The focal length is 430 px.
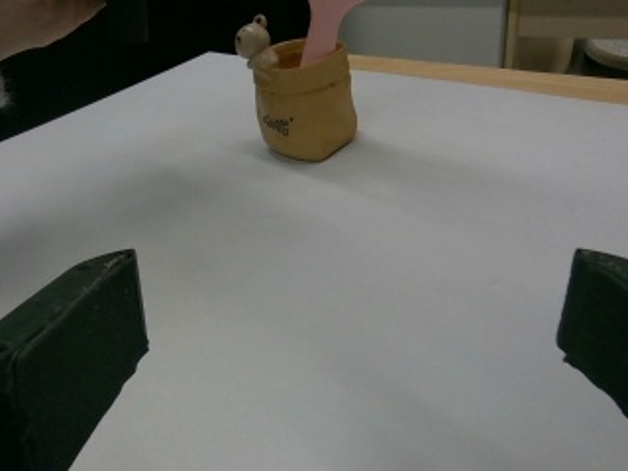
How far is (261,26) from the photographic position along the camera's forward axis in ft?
1.036

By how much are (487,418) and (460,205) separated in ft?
0.461

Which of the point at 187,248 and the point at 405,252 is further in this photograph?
the point at 187,248

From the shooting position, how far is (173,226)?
0.312 meters

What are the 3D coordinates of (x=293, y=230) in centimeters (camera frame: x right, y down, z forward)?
(-1.3, -0.3, 28.1)

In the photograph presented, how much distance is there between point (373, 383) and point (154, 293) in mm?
146

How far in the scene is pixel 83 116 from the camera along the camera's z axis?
0.556 meters

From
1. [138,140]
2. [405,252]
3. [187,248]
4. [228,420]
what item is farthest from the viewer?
[138,140]

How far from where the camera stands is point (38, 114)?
3.072ft

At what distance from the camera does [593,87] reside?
392 mm

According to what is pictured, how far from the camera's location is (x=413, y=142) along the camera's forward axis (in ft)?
1.127

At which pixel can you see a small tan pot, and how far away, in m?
(305, 104), 0.317 m

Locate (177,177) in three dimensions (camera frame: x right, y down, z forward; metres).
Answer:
(-0.119, -0.051, 0.372)

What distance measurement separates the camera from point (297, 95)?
12.31 inches

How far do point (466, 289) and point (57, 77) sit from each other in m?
1.045

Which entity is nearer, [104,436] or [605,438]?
[605,438]

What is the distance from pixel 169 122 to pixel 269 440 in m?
0.400

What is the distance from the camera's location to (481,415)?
0.166 m
